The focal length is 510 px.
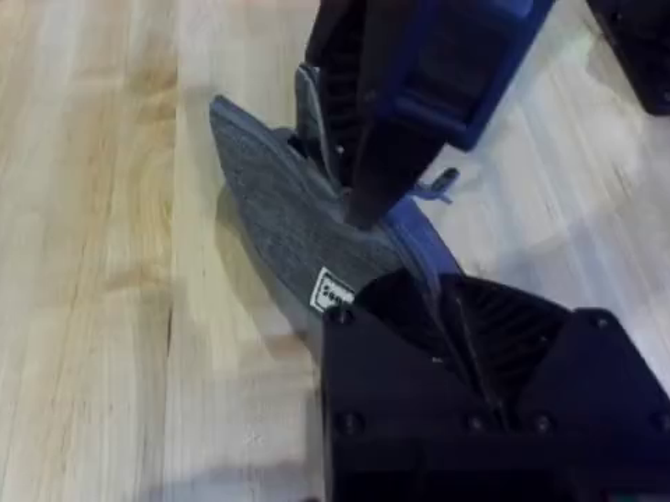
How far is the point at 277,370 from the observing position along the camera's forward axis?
0.317 m

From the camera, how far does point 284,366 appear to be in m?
0.318

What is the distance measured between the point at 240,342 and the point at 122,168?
0.569 feet

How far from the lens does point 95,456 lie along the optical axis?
290 mm

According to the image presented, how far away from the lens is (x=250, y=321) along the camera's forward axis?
332 millimetres

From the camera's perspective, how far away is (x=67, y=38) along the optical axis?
45.6 cm

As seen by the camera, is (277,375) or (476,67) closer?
(476,67)

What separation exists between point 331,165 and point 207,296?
6.30 inches

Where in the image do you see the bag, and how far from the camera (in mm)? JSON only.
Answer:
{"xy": [295, 225], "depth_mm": 235}

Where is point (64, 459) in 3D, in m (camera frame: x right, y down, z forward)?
(-0.157, 0.121, 0.289)

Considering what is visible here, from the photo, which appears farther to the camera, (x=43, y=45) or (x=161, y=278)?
(x=43, y=45)

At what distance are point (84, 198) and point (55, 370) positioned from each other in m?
0.130

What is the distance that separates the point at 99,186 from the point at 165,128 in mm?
70

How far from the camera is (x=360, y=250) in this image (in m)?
0.213

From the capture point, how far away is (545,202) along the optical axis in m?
0.382

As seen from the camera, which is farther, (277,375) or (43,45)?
(43,45)

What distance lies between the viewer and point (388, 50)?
0.144 metres

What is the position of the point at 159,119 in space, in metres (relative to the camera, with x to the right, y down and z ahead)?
(-0.143, -0.108, 0.413)
